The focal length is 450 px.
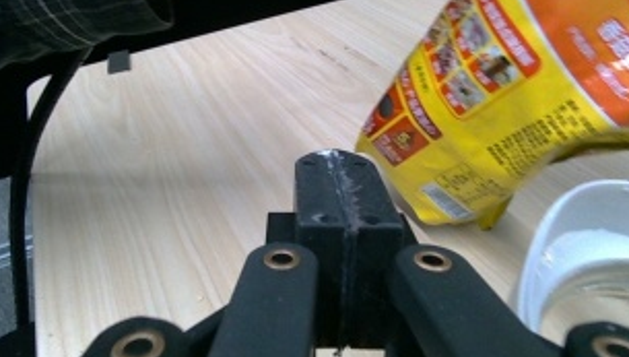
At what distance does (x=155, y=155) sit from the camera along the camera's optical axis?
0.313 meters

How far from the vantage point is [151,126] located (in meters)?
0.342

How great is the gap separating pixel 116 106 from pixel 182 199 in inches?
5.73

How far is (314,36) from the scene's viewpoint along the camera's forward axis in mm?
458

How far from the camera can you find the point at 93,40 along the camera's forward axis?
20.6 centimetres

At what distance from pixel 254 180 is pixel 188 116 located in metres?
0.102

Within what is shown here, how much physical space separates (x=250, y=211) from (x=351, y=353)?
10.3 cm

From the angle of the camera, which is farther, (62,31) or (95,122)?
(95,122)

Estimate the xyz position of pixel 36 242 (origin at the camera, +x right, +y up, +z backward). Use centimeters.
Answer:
(-16.3, -3.8, -25.3)

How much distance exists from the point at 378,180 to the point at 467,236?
0.167 meters

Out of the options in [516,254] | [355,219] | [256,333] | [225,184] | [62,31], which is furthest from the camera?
[225,184]

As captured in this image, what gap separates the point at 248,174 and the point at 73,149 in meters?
0.142

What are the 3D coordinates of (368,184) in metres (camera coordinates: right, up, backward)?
(0.011, -0.001, -0.095)

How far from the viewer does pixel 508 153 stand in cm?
18.3

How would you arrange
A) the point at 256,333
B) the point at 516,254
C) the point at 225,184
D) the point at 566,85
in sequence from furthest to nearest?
1. the point at 225,184
2. the point at 516,254
3. the point at 566,85
4. the point at 256,333

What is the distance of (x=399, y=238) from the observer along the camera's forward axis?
0.080m

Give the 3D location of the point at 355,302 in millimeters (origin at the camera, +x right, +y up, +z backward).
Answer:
(7, -22, -82)

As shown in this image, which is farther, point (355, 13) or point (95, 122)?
point (355, 13)

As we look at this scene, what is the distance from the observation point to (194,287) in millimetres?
227

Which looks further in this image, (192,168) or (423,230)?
(192,168)

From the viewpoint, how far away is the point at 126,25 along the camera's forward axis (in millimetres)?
200

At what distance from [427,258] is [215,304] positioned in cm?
16.6

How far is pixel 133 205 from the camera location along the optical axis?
0.274 m
